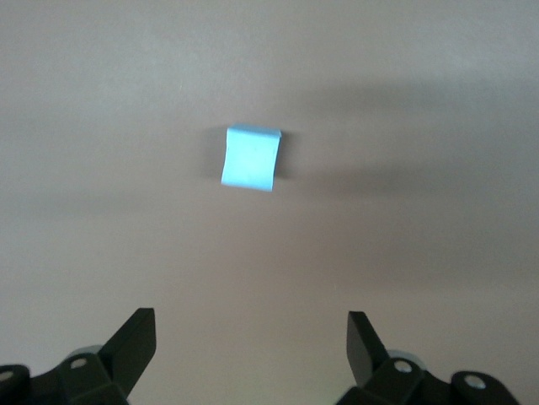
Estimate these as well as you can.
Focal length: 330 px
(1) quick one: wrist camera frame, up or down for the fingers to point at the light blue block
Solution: Up.
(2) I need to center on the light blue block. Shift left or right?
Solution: Left.
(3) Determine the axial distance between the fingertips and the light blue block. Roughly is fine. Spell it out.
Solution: Twenty centimetres.
